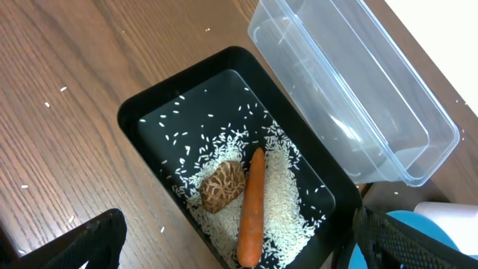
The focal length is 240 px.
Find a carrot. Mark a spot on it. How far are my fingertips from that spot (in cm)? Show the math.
Where the fingertips would meet: at (238, 220), depth ≈ 9.5 cm
Carrot: at (251, 227), depth ≈ 26.6 cm
Ahead = object depth − fingertip depth = 26.6 − 9.5 = 17.1 cm
Right of the fingertips ≈ 1.3 cm
Down from the fingertips ≈ 6.8 cm
Total distance = √(ahead² + right² + down²) = √(17.1² + 1.3² + 6.8²) = 18.4 cm
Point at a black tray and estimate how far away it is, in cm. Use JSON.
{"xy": [229, 72], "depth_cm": 34.8}
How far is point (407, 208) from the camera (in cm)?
37.8
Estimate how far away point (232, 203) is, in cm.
29.1
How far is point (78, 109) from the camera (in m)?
0.28
